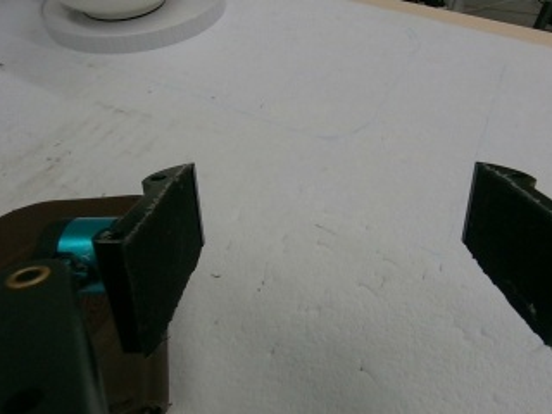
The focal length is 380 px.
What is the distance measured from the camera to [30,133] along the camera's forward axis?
0.263 m

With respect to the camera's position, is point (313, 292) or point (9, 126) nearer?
point (313, 292)

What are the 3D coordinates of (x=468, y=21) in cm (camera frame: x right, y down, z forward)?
(17.8, -17.2, 33.3)

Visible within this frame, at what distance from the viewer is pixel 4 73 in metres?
0.314

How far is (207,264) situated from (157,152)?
9.3cm

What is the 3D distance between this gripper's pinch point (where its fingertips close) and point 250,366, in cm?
8.0

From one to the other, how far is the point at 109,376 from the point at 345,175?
0.153 m

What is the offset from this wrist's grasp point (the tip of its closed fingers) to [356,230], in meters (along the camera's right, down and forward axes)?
(0.025, 0.006, 0.084)

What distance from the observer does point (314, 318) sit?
0.549ft

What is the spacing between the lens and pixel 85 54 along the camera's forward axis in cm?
32.8

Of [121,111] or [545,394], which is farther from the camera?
[121,111]

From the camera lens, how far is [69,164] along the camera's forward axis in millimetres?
242

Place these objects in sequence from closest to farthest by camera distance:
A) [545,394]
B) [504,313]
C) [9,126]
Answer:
[545,394] < [504,313] < [9,126]

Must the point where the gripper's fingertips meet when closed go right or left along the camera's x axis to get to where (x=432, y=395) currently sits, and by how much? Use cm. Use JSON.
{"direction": "right", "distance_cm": 4.5}

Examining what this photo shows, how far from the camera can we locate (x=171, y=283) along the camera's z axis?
0.300ft

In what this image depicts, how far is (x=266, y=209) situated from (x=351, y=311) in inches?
2.86

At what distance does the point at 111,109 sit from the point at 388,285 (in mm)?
226

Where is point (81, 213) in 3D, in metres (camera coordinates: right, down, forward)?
(-0.091, 0.003, 0.183)

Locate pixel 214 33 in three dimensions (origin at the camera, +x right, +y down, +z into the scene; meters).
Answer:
(-0.054, -0.156, 0.341)

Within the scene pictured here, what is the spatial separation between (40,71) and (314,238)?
0.889 ft

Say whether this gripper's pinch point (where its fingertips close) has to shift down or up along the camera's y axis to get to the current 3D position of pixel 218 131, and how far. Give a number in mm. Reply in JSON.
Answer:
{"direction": "up", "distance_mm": 56}

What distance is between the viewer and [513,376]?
0.145m

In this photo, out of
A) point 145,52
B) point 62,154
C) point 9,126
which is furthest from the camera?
point 145,52

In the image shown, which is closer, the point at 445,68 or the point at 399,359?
the point at 399,359

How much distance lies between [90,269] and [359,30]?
0.325 metres

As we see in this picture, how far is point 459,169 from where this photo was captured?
21.8 centimetres

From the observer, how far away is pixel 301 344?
0.527 ft
